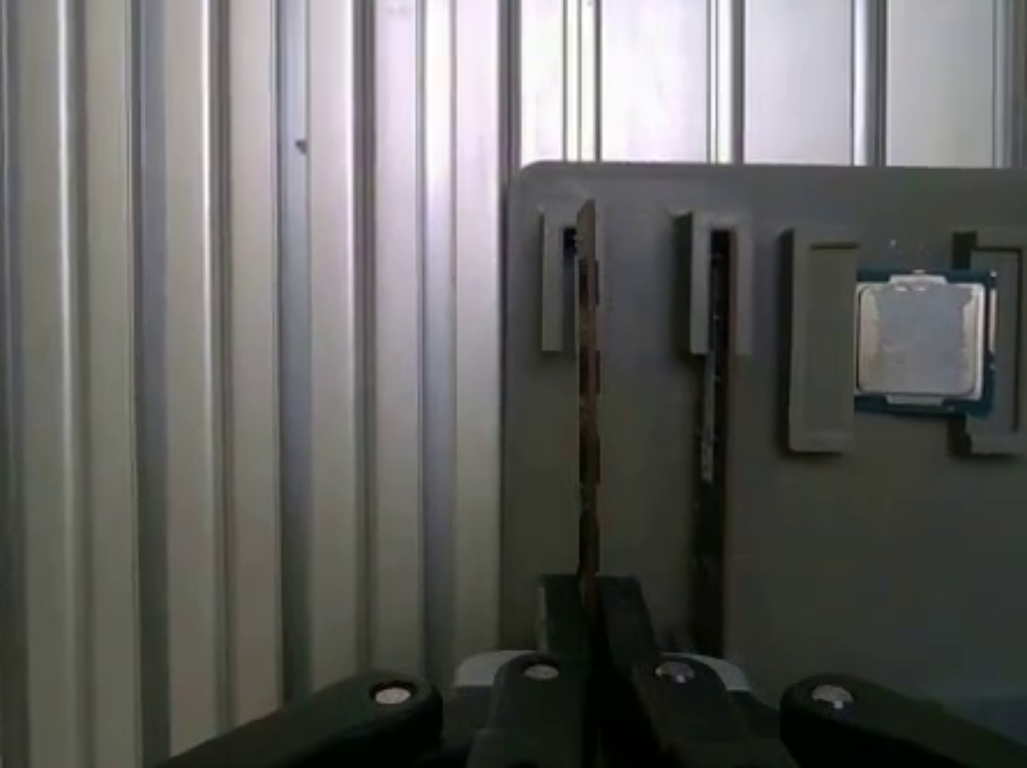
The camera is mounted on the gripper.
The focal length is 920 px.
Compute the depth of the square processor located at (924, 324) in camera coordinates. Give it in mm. 233 mm.
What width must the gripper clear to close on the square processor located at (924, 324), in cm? 3.3 cm.
